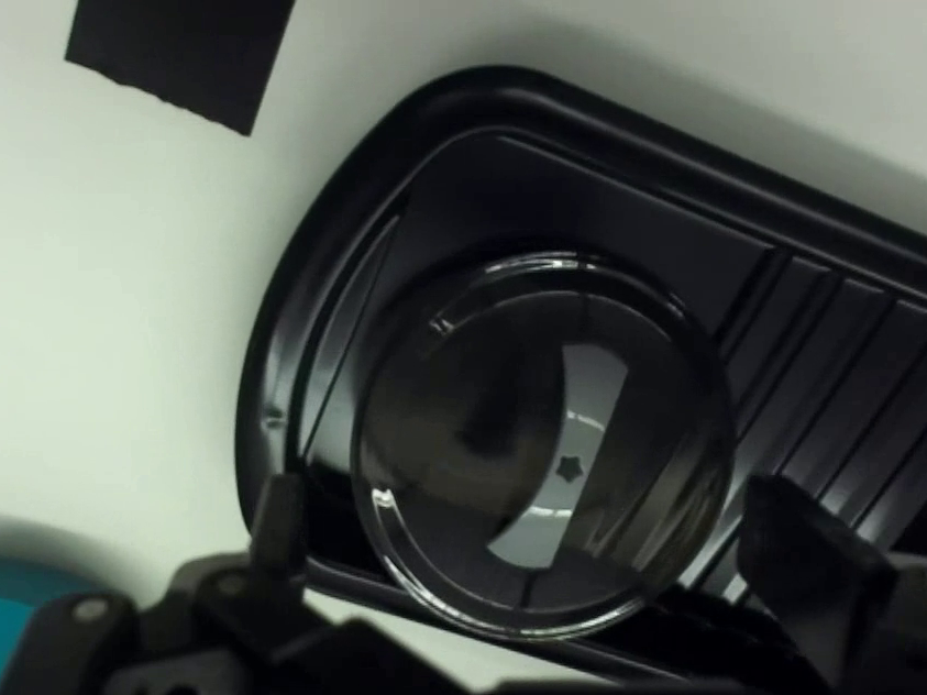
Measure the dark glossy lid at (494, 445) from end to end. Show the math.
Real span ≈ 10.7 cm
Opposite edges: (352, 445), (731, 445)
Span in pixels = 731 − 352 = 379 px
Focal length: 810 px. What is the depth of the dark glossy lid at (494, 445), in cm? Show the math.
Depth = focal length × real span / span in pixels = 810 × 10.7 / 379 = 22.9 cm
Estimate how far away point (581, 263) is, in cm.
21.3
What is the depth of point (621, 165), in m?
0.194
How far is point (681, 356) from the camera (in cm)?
21.9
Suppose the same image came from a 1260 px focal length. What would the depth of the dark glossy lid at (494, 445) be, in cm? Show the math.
Depth = focal length × real span / span in pixels = 1260 × 10.7 / 379 = 35.6 cm
